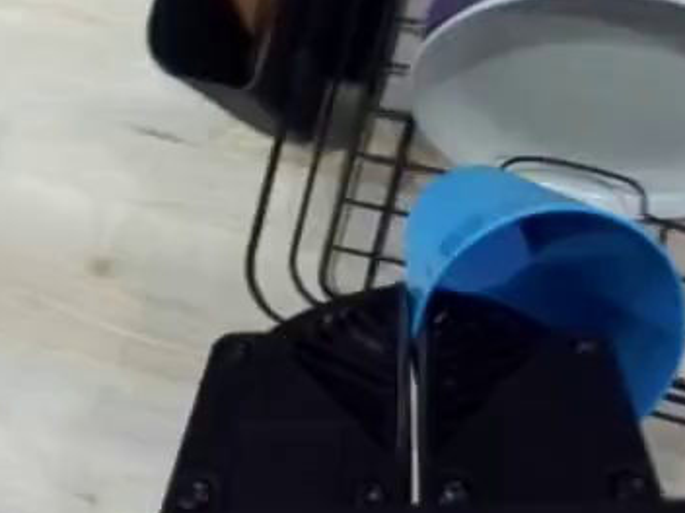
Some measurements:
1. Find the distance between the point at (71, 41) and the camera. Use inches. Just the number.
17.7
2. Find the distance between the grey plate at pixel (627, 88) and the camera. Use inches. Just the number.
12.1
3. Find the distance between the point at (74, 391) and the camera. Use inches. Just the number.
16.7
4. Find the distance between the point at (372, 51) and the camera. Use inches. Just the number.
15.4
5. Find the distance between the point at (351, 41) and the camera. Use inches. Just the number.
15.0
6. Find the distance between the point at (617, 59) and the camera. Use inches. Just the number.
11.5
7. Under 8.6 inches from the camera, the point at (123, 102)? (Y/N)
N.
8. Please give distance of the point at (617, 59) from the grey plate at pixel (627, 88). Use inches. Just the number.
0.8
